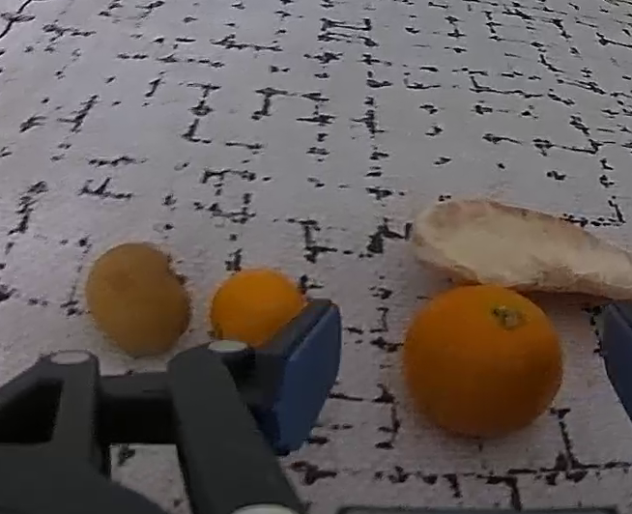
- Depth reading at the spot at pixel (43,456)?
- The spot at pixel (43,456) sits about 0.076 metres away.
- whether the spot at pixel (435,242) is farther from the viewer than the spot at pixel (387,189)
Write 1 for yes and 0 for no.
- 0
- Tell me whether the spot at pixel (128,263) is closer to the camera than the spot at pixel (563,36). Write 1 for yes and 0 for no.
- 1
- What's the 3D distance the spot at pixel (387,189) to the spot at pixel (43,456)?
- Looks like 0.175 metres.
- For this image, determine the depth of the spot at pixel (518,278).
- 0.180 metres.
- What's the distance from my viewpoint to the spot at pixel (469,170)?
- I'd say 0.249 metres.
